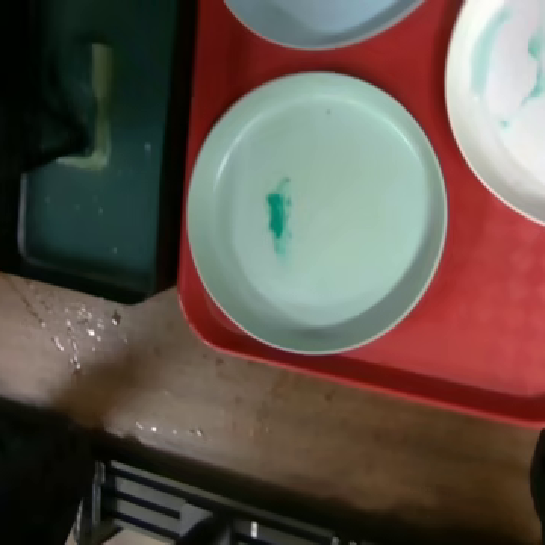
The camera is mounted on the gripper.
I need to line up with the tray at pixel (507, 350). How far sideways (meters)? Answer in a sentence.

Measured left/right from the fingertips, the tray at pixel (507, 350) sits 0.126 m right.

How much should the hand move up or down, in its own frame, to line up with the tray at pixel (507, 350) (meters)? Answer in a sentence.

The gripper's vertical error to the tray at pixel (507, 350), expressed in its own frame, is 0.103 m down.

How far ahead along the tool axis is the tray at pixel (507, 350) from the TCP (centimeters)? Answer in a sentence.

Depth-wise, along the approach, the tray at pixel (507, 350) lies in front of the fingers by 19.0 cm.

